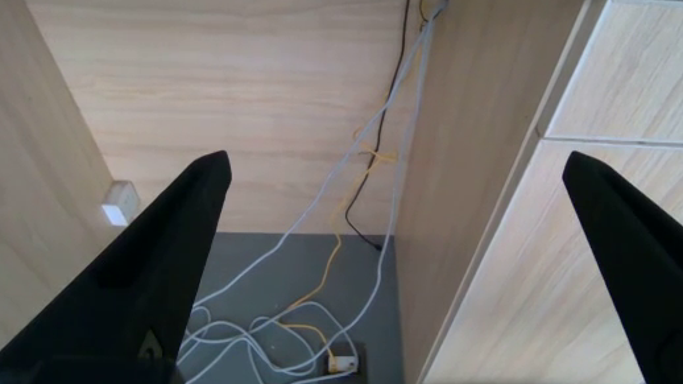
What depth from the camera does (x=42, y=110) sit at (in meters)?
0.91

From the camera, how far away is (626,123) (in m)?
0.35

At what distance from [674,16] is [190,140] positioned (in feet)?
3.26

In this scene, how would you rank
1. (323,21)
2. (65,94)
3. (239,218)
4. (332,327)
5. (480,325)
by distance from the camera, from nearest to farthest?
(480,325) → (323,21) → (65,94) → (332,327) → (239,218)

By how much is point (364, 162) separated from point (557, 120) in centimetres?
77.0

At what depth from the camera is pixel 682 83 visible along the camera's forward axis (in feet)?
1.05

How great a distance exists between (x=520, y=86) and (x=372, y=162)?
27.92 inches

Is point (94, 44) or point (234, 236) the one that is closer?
point (94, 44)

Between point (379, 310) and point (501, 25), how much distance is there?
34.49 inches

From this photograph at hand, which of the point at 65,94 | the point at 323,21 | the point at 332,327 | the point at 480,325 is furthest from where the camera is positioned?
the point at 332,327

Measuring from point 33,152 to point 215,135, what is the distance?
350 millimetres

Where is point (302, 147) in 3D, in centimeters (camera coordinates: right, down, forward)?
(-8.7, -10.7, 108.4)

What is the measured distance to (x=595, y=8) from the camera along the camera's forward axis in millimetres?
290

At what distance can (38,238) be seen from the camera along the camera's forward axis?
926 mm

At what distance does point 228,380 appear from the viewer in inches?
43.22

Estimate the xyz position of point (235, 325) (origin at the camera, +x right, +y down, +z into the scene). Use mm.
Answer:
(-266, 345, 1171)

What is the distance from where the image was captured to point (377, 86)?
948mm

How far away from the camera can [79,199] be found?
1.04 metres

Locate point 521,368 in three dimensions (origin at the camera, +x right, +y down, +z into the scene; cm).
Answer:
(32.1, 31.2, 76.4)

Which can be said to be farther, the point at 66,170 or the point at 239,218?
the point at 239,218

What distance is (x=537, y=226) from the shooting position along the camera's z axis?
1.506 ft

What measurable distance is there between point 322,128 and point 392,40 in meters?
0.27

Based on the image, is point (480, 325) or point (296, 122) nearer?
point (480, 325)
